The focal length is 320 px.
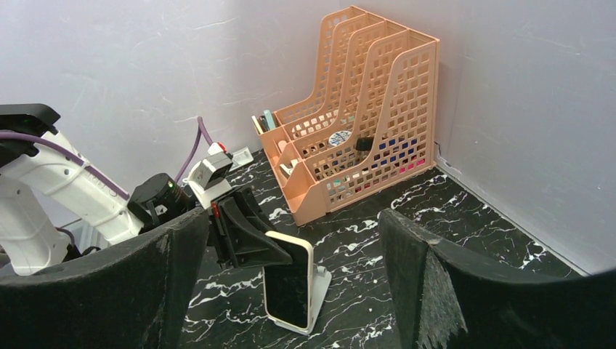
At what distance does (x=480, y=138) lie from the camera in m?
0.56

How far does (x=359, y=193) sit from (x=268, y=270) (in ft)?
0.92

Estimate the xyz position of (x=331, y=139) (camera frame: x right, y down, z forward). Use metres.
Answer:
(0.052, -0.086, 0.707)

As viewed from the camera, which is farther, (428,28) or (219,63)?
(219,63)

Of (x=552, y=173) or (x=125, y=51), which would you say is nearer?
(x=552, y=173)

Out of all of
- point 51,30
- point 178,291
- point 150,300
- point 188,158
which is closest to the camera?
point 150,300

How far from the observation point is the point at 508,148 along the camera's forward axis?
0.51m

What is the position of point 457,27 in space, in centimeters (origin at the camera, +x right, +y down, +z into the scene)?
(24.4, -24.6, 51.2)

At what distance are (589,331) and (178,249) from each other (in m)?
0.11

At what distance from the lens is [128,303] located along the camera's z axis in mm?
83

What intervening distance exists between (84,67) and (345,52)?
56.1cm

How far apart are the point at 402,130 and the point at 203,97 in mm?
494

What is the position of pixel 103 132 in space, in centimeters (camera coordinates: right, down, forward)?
(-48.5, -10.6, 73.8)

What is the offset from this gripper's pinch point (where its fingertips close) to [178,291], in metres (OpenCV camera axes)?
(-0.040, 0.024, -0.034)

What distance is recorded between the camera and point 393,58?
590mm

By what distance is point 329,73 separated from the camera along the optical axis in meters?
0.73

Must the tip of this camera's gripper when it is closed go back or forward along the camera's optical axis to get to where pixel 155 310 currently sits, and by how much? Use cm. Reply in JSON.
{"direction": "back", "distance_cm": 5.2}

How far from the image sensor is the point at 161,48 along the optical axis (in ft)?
2.27

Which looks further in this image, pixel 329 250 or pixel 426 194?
pixel 426 194

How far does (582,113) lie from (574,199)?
12.8 cm

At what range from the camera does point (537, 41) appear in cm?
40.7

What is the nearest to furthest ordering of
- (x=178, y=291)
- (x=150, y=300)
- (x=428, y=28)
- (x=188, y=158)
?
(x=150, y=300) < (x=178, y=291) < (x=428, y=28) < (x=188, y=158)

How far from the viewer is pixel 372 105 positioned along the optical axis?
63.4 centimetres

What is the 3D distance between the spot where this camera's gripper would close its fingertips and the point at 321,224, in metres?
0.49

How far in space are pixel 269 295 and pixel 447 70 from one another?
492mm

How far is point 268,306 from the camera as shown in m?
0.47

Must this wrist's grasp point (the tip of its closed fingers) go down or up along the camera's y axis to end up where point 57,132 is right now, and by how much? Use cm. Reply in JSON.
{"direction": "up", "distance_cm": 7.5}
